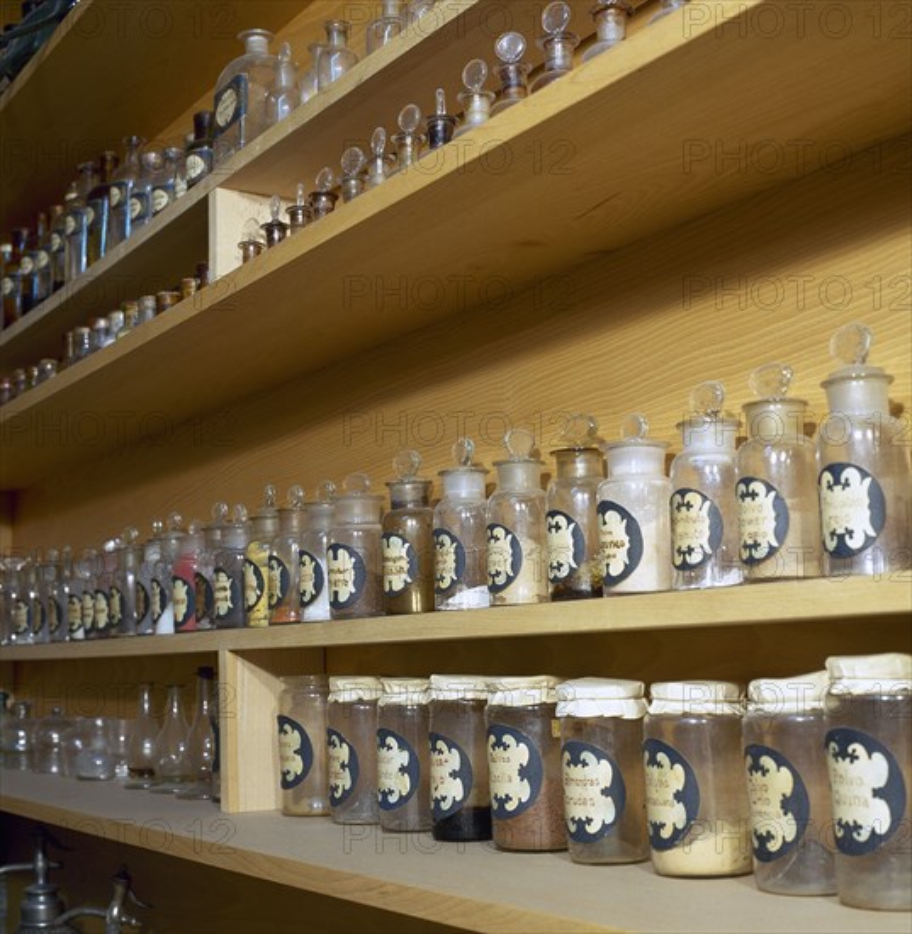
Input: How long would a straight line from the clear glass bottle at 863,467 to the spot at 761,50 be in meters? Leave out the unit.
Output: 0.3
Input: Find the depth of the clear glass bottle at 863,467. Measure in meters. Leave out the unit.
Output: 1.5
Input: i need the depth for the spot at 298,734
Measure in meters. Leave out the unit.
Output: 2.2
Input: the spot at 882,488 or the spot at 695,369 nearer to camera
Output: spot at 882,488
Input: Along the viewing direction, how far away is the jar lid at 695,697 in meters? Leave out the unit.
Output: 1.6
Input: So how far away from us is the spot at 761,50 in this picture in meters? Leave out the unit.
Output: 1.5
Input: Taking depth into account, what's the distance between the spot at 298,734 and the spot at 882,488 in meters? Leave out the unit.
Output: 0.8
